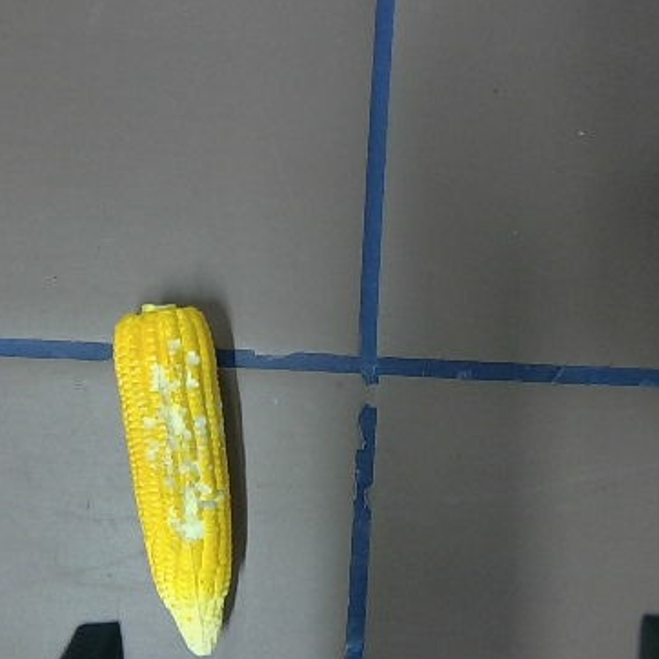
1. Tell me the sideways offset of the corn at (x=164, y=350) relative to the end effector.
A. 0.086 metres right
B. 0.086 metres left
B. 0.086 metres left
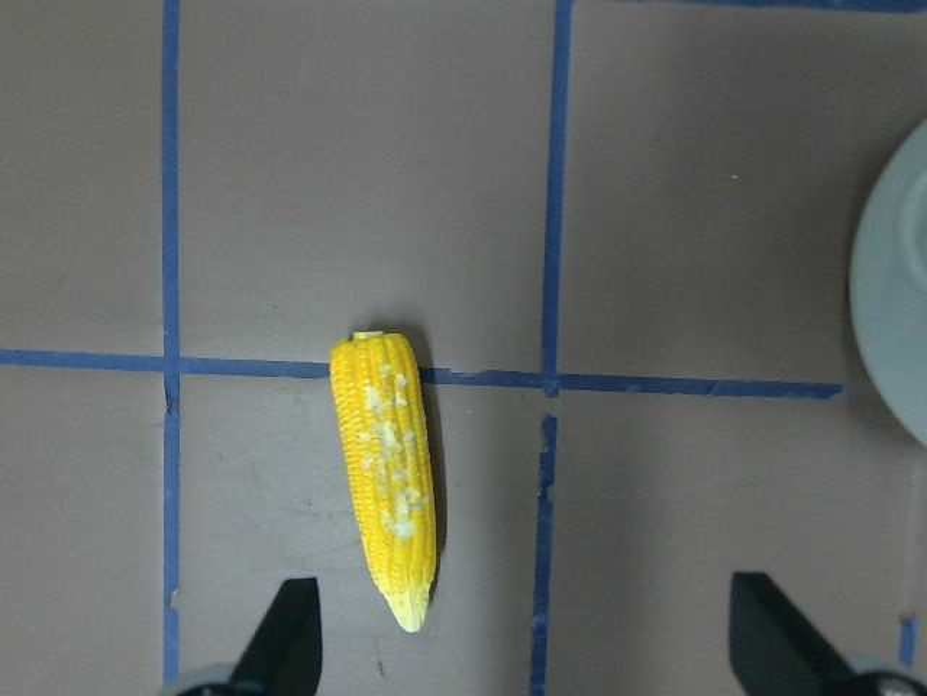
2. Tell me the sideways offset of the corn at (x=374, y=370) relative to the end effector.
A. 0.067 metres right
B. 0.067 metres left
B. 0.067 metres left
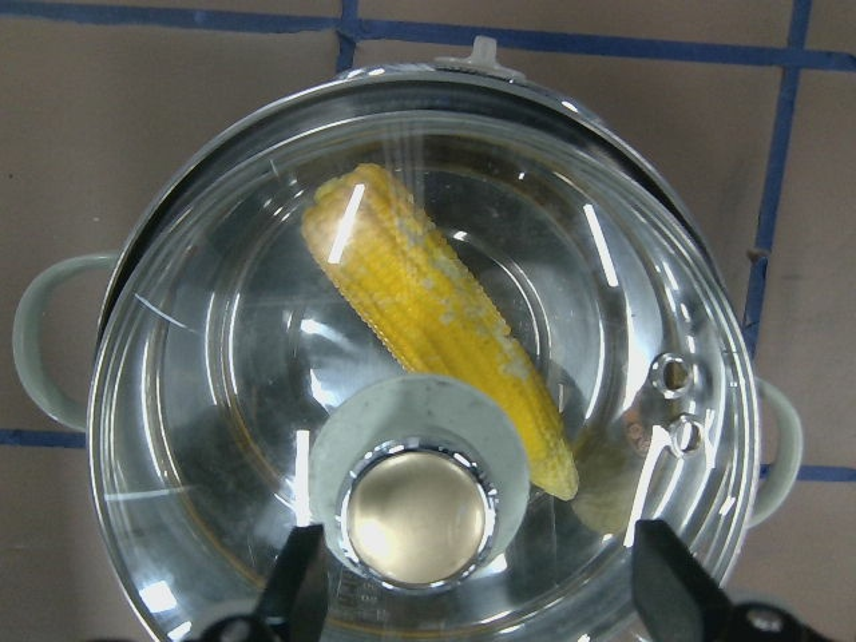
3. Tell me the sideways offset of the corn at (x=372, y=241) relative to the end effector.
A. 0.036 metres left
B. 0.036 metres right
A. 0.036 metres left
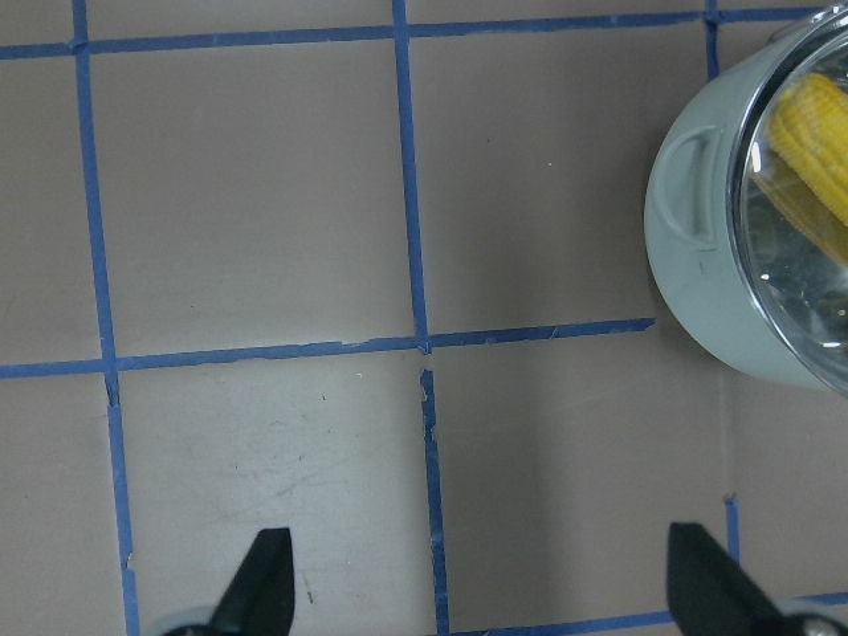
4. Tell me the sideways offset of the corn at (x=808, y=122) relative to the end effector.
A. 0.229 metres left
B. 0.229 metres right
B. 0.229 metres right
